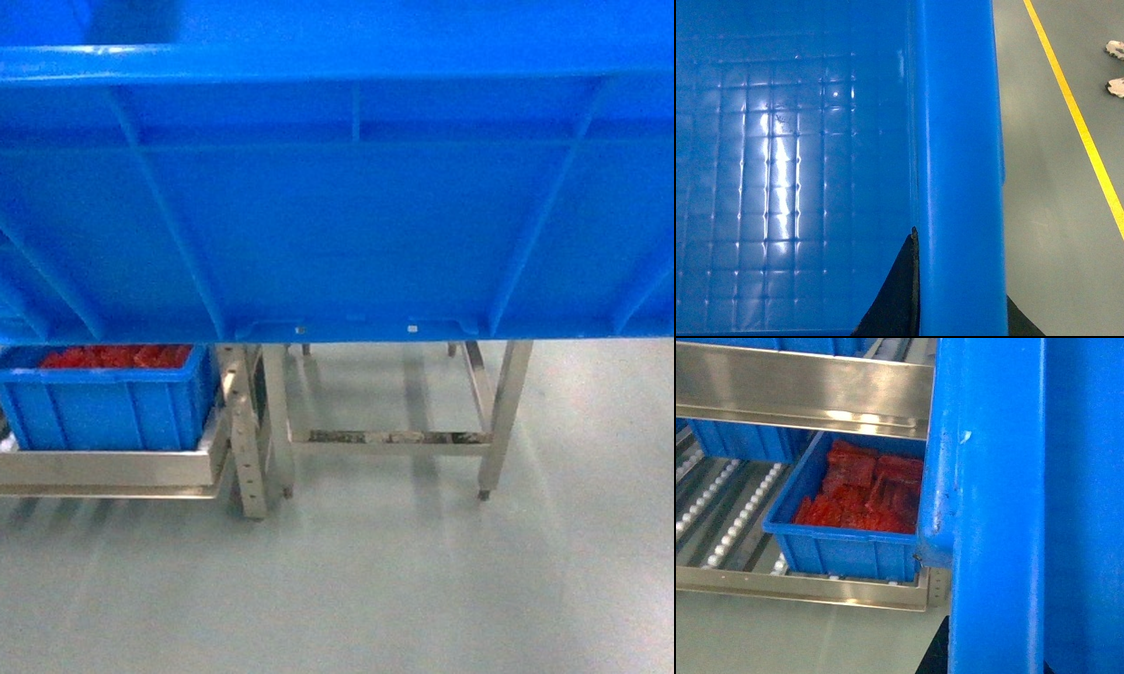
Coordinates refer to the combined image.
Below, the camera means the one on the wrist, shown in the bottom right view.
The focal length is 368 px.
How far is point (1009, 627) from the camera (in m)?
0.062
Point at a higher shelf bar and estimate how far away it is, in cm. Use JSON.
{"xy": [783, 387], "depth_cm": 44.7}
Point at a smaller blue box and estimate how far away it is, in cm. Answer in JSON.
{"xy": [850, 514], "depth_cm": 98.0}
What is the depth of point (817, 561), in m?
0.895
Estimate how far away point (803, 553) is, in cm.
87.9
